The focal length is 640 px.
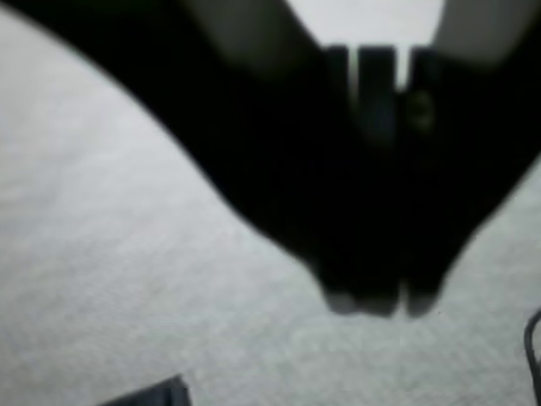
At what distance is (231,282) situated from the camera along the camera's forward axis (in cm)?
67.2

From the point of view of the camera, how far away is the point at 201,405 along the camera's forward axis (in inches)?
23.54

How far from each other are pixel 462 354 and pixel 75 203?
47.1 cm

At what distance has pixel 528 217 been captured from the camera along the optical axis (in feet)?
2.121

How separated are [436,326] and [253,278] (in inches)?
7.67

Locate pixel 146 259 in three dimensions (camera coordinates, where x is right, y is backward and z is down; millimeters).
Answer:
(-132, -710, 61)

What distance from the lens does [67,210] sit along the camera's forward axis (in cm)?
77.4

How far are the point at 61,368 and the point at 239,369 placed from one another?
174 mm

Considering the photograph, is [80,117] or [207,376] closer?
[207,376]

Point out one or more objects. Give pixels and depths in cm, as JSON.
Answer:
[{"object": "carpeted floor", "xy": [265, 351], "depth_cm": 61.7}]

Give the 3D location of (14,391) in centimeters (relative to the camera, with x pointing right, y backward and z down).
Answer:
(-23.7, -64.8, 17.8)

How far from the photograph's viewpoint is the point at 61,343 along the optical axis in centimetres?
66.9

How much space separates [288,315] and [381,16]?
0.451 m

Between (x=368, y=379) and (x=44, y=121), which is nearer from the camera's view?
(x=368, y=379)

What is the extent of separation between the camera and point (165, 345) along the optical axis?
642 mm

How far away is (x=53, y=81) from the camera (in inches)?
36.35

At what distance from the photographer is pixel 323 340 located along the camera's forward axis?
24.06 inches
